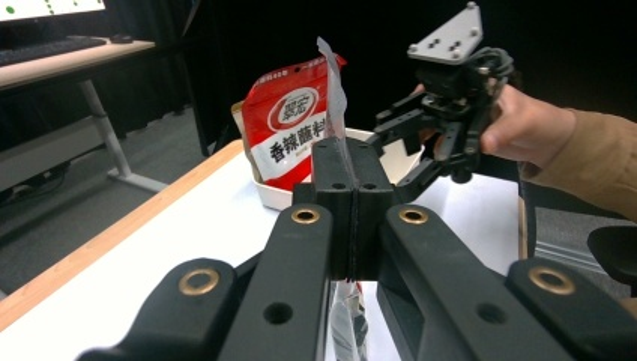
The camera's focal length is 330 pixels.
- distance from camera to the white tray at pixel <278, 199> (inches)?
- approx. 18.9 in
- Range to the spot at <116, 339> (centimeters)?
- approx. 33.6 cm
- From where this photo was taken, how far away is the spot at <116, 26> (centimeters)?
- approx. 200.9 cm
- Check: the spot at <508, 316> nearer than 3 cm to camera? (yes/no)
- no
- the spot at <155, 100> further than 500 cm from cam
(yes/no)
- no
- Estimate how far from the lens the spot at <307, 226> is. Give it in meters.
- approx. 0.074 m
